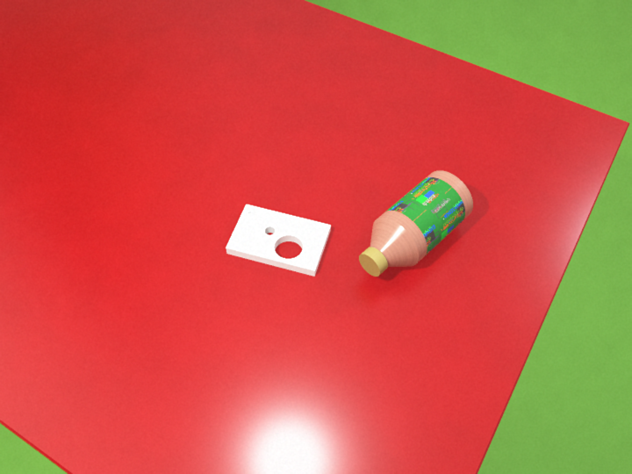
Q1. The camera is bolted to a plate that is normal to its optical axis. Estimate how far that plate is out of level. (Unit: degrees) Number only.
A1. 36

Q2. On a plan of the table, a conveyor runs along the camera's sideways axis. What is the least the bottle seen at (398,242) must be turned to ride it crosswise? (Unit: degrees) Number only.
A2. 43

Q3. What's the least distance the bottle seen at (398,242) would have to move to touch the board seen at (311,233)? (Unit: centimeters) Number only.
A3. 5

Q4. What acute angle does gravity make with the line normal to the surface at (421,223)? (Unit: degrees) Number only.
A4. 26

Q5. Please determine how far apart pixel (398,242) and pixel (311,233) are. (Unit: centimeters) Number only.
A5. 11

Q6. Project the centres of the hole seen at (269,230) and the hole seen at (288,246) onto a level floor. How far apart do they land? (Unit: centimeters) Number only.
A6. 3

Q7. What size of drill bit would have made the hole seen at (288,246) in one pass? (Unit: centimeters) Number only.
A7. 3

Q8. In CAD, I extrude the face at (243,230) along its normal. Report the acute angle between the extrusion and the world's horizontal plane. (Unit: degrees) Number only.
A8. 90

